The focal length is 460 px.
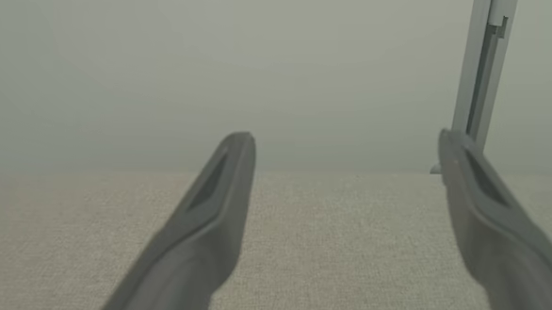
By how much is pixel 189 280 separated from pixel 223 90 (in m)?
0.663

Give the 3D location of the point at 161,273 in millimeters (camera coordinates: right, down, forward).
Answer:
(-17, 17, 74)

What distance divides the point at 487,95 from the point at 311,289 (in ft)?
1.846

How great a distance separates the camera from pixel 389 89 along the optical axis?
0.722m

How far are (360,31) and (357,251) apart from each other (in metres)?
0.425

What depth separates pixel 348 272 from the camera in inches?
13.03

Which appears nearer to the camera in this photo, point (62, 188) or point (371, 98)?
point (62, 188)

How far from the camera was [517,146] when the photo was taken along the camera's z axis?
2.532 ft

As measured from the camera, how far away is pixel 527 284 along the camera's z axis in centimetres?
6.4

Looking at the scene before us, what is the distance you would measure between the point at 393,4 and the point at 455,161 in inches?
24.94

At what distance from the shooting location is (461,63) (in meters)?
0.702

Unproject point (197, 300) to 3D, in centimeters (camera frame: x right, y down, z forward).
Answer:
(-1.2, 2.3, 7.9)

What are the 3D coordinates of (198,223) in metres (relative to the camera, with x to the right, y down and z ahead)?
(-0.013, 0.011, 0.082)

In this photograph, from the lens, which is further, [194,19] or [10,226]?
[194,19]

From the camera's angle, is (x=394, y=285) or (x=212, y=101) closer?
(x=394, y=285)

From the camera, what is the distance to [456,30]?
2.225 feet

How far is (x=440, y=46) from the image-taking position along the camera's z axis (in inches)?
27.15

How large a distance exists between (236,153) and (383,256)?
0.276m

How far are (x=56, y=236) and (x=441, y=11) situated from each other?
575 millimetres

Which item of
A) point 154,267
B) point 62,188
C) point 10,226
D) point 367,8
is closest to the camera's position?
point 154,267

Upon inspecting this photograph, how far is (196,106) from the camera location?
29.00 inches

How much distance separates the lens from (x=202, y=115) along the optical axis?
2.436ft

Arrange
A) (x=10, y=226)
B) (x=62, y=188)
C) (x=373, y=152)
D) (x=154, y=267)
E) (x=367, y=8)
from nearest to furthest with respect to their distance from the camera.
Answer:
1. (x=154, y=267)
2. (x=10, y=226)
3. (x=62, y=188)
4. (x=367, y=8)
5. (x=373, y=152)
